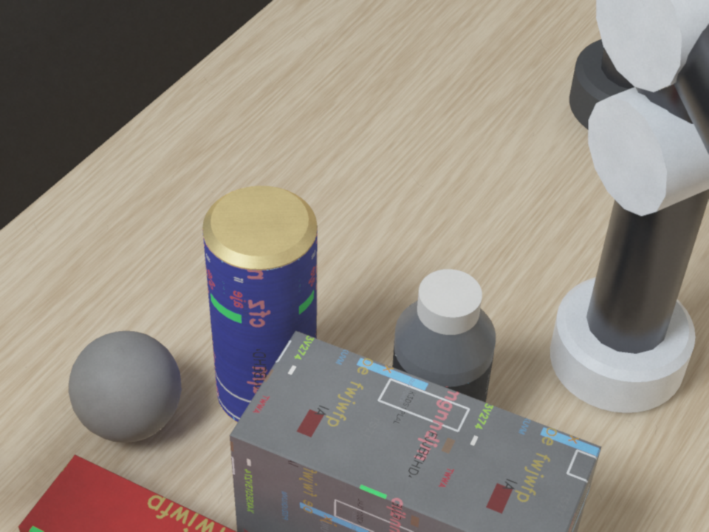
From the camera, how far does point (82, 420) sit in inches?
26.22

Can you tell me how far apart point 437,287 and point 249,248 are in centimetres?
9.4

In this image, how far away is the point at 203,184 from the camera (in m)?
0.82

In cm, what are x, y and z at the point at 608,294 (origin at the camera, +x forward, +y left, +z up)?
(67.2, -12.8, -1.4)

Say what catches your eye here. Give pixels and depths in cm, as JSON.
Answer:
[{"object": "can", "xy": [258, 285], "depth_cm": 60.7}]

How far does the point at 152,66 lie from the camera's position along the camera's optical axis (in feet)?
3.39

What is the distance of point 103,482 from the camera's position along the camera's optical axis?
0.63 meters

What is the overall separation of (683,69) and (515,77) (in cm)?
35.4

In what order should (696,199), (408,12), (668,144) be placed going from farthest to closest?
(408,12), (696,199), (668,144)

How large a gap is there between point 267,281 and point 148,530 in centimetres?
12.7

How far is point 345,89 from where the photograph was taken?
880 mm

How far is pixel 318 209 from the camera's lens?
0.81 m

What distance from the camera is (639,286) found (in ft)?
2.15

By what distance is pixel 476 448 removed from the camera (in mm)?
580

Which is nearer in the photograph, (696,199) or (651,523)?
(696,199)

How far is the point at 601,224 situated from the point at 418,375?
0.21m

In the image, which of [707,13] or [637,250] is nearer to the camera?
[707,13]

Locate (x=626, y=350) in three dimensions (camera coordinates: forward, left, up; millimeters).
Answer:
(692, -141, -44)
